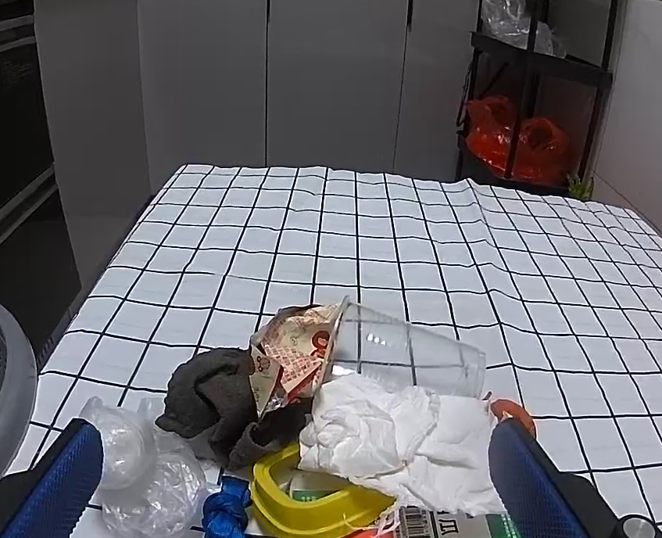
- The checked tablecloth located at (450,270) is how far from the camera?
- 45.3 cm.
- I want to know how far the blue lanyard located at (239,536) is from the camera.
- Somewhere near 19.5 cm.
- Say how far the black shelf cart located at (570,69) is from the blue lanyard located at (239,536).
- Roughly 95.9 cm.
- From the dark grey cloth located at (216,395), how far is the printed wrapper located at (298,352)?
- They're about 5.0 cm apart.
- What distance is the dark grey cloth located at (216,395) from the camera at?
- 24.1 cm, roughly.
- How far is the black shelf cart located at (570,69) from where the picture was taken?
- Depth: 81.1 cm.
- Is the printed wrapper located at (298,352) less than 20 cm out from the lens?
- no
